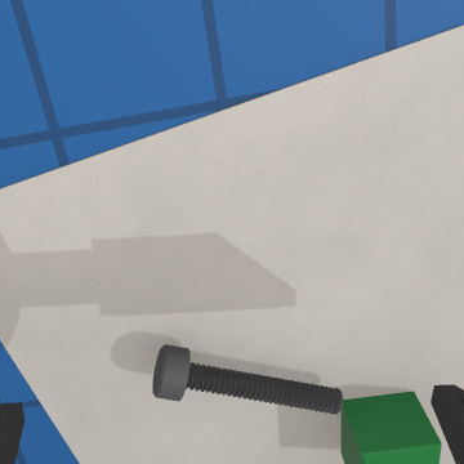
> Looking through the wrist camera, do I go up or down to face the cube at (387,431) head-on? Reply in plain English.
Down, in the camera frame.
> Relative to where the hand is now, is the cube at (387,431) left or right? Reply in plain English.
It's right for the cube at (387,431).
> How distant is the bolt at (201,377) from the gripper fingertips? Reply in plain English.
Estimated at 2.8 cm.
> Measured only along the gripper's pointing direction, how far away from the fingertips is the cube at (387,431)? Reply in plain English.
1.9 cm forward.
